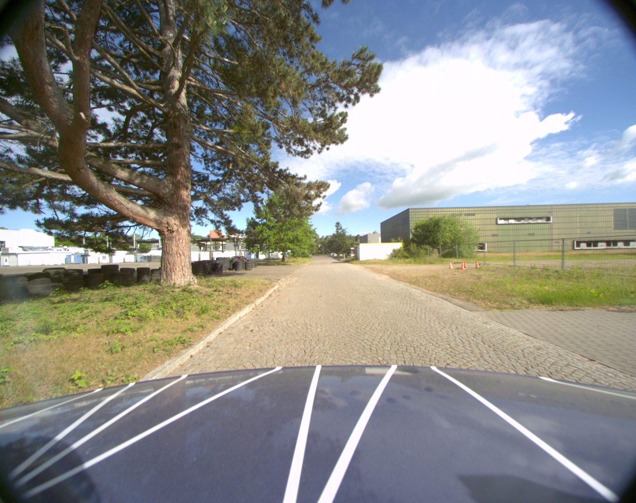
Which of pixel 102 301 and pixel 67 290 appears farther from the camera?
pixel 67 290

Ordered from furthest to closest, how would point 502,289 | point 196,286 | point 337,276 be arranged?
point 337,276
point 502,289
point 196,286

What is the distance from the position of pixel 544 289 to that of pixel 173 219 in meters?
13.6

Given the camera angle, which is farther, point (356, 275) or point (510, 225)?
point (510, 225)

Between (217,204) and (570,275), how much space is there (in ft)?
58.9

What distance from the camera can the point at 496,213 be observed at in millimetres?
46076

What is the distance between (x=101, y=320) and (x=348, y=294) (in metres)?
7.10

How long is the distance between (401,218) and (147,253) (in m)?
71.2

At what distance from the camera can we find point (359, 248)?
3293cm

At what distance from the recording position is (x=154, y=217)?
722cm

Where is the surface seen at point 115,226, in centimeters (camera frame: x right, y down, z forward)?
(-744, -102, 817)

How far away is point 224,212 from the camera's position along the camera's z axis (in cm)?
1402

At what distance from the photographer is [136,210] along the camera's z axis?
22.0 feet

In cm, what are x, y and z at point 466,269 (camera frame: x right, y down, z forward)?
(1081, 111, 1641)

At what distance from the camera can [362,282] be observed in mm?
11885

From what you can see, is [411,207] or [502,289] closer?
[502,289]

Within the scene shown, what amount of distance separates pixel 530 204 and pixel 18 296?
6731 cm

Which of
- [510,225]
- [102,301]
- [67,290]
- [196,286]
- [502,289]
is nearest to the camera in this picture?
[102,301]

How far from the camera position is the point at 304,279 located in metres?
14.5

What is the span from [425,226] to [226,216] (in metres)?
29.8

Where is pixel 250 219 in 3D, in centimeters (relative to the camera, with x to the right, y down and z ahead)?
(-1027, -505, 3316)

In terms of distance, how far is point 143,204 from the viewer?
12411 millimetres

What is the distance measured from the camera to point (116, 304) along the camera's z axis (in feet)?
20.4
